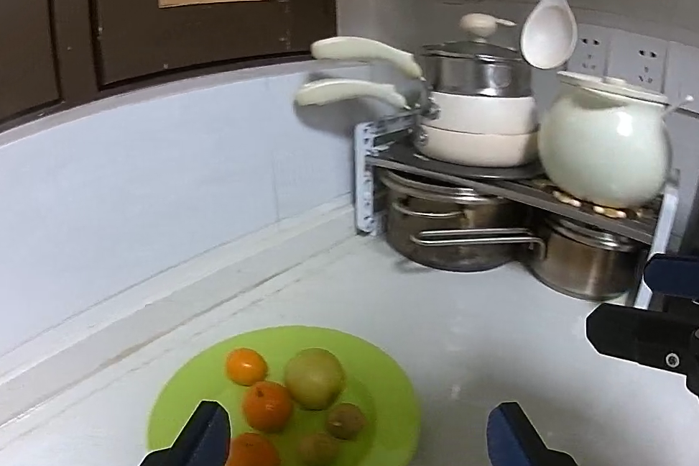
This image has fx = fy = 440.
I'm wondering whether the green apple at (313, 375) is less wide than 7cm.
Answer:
Yes.
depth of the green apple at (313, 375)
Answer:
34.3cm.
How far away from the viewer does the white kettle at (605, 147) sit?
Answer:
36.6cm.
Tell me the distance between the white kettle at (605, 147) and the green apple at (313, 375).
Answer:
34.5cm.
